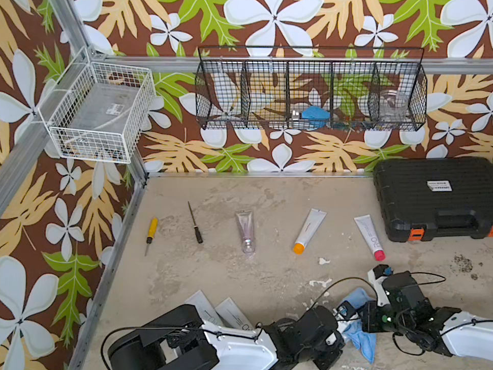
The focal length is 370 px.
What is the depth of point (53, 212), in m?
0.83
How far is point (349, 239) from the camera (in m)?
1.07
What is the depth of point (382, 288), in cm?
74.7
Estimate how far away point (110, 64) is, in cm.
92.5
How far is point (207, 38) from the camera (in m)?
0.91
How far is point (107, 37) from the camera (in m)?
0.92
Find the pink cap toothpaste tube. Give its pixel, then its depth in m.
(364, 223), 1.101 m
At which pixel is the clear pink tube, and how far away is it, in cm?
(246, 218), 112.5 cm
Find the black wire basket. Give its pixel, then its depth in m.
(256, 88), 1.000 m
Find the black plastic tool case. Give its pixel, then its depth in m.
(426, 198), 1.102 m
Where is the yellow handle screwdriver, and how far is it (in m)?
(154, 224), 1.103 m
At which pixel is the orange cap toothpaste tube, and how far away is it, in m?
(315, 220), 1.105 m
